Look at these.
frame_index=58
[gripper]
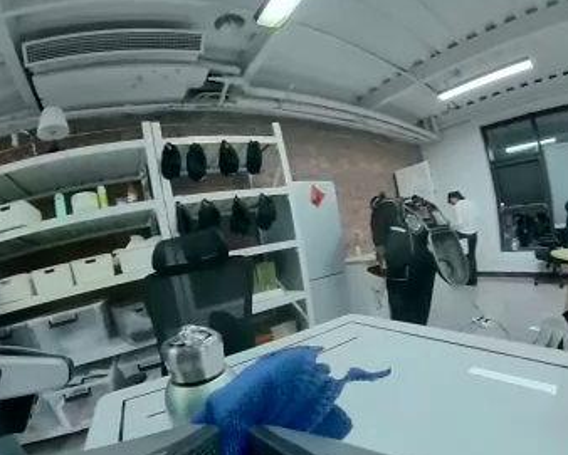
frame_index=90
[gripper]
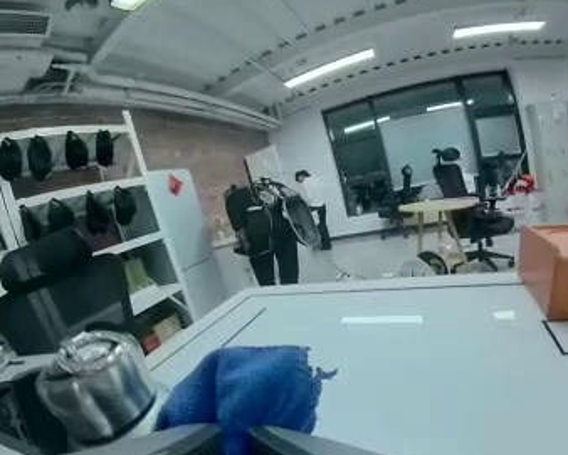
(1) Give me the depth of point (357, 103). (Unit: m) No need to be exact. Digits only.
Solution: 4.7
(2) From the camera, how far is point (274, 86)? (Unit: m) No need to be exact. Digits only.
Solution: 4.1
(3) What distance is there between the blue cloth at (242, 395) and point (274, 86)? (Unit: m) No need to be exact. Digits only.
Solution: 4.7
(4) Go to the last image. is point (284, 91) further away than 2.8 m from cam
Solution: yes
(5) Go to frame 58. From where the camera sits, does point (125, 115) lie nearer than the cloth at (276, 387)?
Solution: no
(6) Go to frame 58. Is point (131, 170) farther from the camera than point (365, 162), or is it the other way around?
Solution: point (365, 162)
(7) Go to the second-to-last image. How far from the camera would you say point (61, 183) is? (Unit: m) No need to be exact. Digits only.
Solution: 1.6
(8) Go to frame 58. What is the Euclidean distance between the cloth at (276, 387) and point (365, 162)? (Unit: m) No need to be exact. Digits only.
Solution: 4.0
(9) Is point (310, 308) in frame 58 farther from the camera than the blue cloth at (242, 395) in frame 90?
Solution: yes
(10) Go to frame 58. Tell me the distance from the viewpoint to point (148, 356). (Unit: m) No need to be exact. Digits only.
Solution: 1.3
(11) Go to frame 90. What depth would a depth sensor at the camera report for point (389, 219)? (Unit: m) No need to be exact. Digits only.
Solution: 4.7
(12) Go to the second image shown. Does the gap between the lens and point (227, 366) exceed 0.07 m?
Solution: yes
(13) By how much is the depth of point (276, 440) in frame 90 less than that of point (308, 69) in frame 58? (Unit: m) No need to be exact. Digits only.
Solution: 2.8
